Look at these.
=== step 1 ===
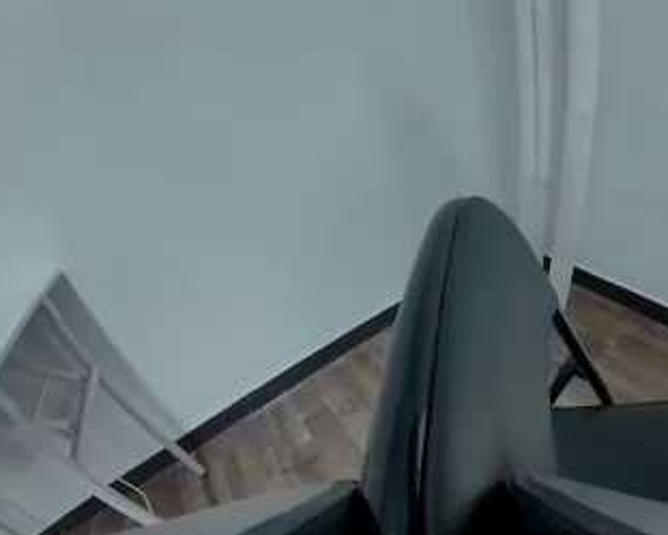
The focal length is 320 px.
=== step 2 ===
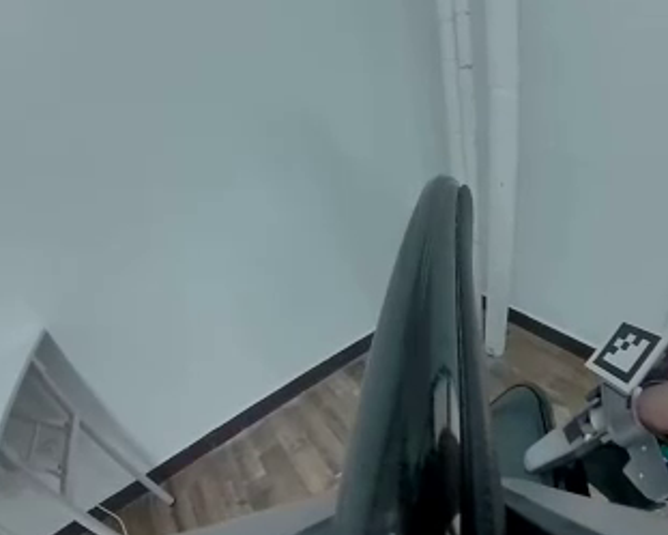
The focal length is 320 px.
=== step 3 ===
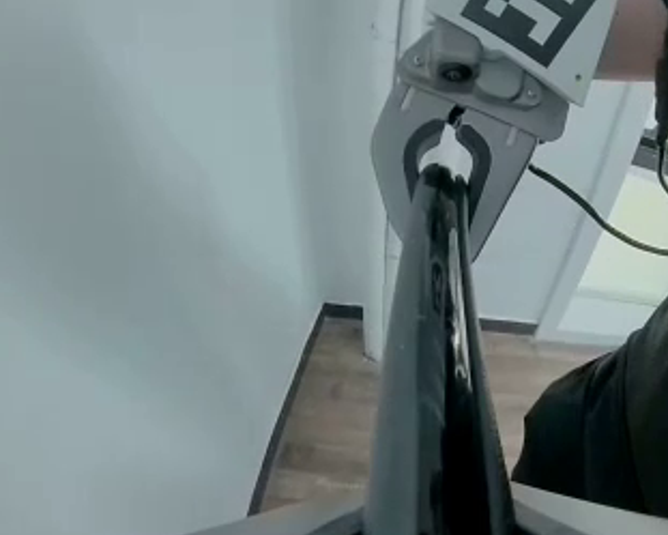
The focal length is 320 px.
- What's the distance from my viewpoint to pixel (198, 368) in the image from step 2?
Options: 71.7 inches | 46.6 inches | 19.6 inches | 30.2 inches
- 46.6 inches
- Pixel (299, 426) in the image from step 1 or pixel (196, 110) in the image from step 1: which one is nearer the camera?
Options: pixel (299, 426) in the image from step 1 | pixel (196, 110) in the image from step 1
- pixel (196, 110) in the image from step 1
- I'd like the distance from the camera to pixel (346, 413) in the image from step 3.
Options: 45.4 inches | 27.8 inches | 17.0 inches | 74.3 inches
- 45.4 inches
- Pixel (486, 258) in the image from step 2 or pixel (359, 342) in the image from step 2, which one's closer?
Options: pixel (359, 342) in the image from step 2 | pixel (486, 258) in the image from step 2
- pixel (486, 258) in the image from step 2
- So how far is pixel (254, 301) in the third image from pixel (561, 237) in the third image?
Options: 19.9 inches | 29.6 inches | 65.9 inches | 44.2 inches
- 44.2 inches
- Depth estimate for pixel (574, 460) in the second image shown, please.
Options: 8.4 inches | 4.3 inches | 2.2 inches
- 8.4 inches
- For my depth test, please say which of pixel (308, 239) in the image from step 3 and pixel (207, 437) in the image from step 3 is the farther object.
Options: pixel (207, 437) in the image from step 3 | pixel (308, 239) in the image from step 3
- pixel (308, 239) in the image from step 3
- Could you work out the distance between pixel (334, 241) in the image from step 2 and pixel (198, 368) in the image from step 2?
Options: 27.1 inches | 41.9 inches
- 27.1 inches
